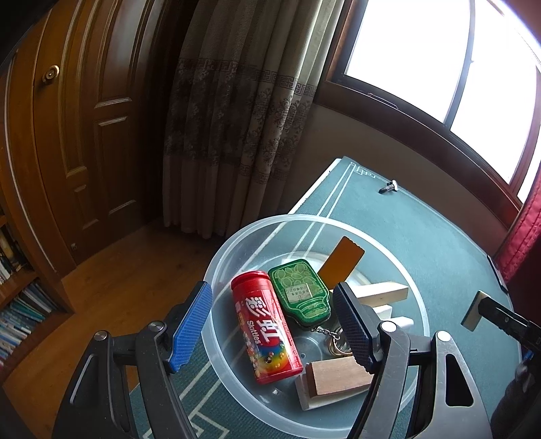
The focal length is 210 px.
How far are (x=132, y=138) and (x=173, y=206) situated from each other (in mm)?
424

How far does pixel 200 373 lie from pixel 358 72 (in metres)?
1.033

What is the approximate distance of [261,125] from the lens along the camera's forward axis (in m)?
0.728

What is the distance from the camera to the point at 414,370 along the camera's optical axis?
121 millimetres

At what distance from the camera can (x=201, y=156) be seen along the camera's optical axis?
0.833 meters

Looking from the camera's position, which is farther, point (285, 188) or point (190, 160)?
point (285, 188)

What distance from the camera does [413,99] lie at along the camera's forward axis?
0.585 m

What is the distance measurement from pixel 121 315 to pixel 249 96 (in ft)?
3.455

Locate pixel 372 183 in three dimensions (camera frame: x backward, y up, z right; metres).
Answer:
(-0.494, 0.119, 0.269)

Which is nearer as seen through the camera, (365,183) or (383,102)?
(365,183)

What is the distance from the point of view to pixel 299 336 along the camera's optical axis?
0.161 metres

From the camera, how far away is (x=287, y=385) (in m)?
0.127

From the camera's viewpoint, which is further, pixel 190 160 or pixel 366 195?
pixel 190 160

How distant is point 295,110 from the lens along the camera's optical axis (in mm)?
708

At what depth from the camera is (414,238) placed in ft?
1.109

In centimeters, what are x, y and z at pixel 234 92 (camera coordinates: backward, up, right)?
(-67.1, 52.6, -13.9)

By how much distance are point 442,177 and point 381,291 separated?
0.742m
